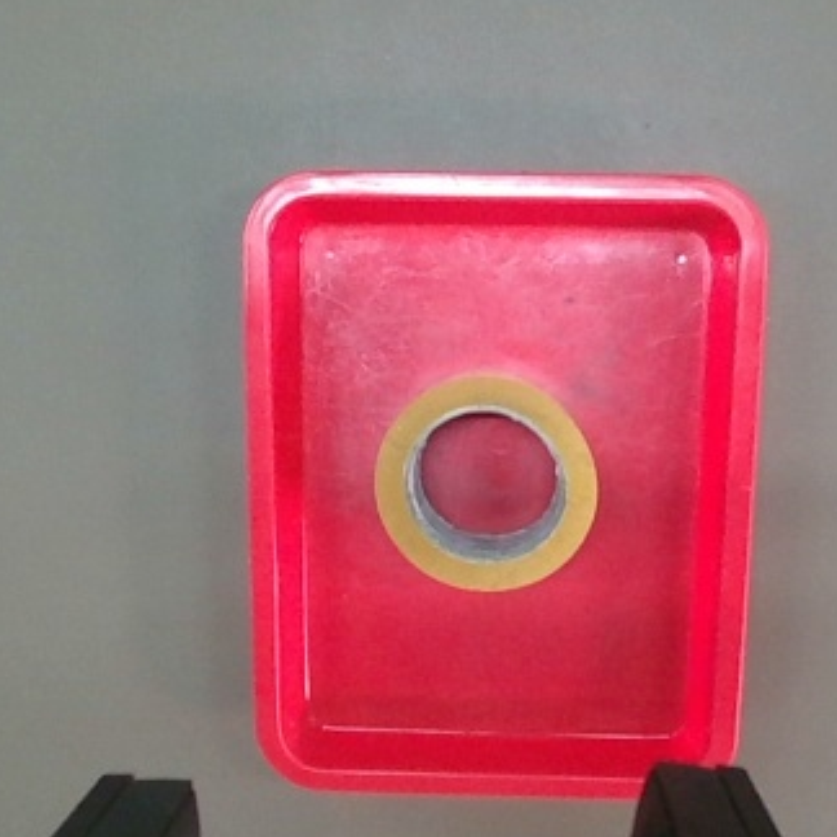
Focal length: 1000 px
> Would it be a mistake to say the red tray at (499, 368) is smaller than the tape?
yes
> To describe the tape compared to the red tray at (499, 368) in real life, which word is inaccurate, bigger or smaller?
bigger
